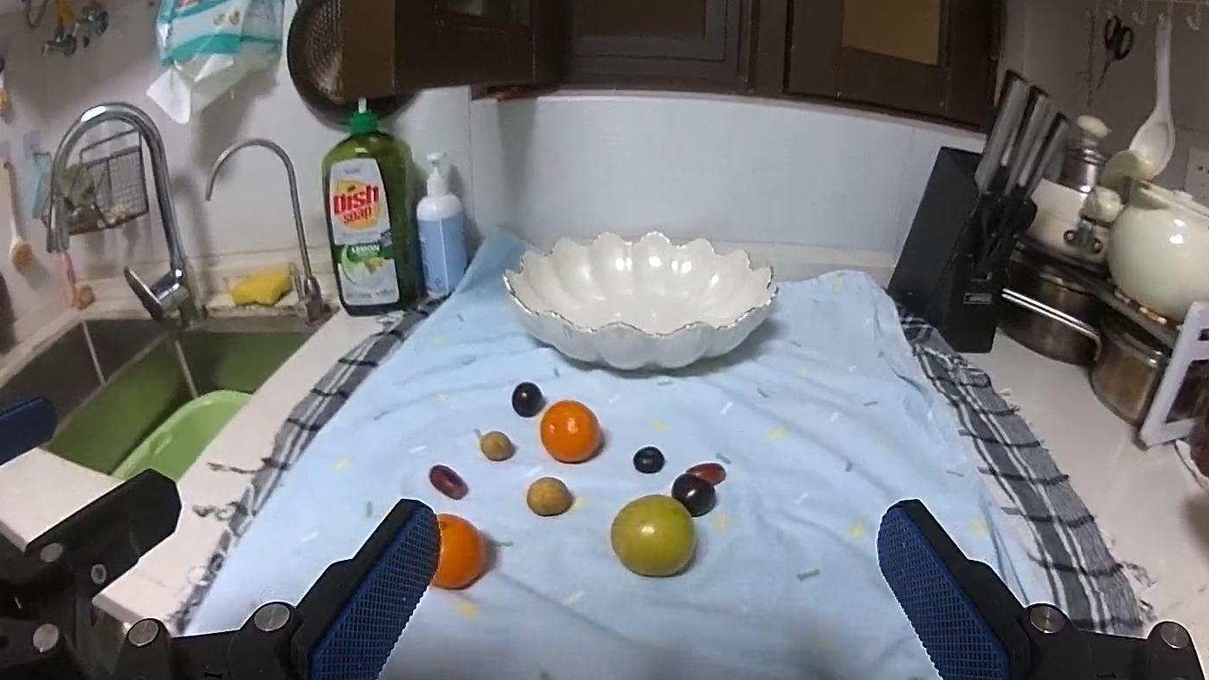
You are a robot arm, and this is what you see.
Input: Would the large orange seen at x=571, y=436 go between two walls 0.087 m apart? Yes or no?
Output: yes
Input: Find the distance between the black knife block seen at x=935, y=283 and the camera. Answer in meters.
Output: 0.578
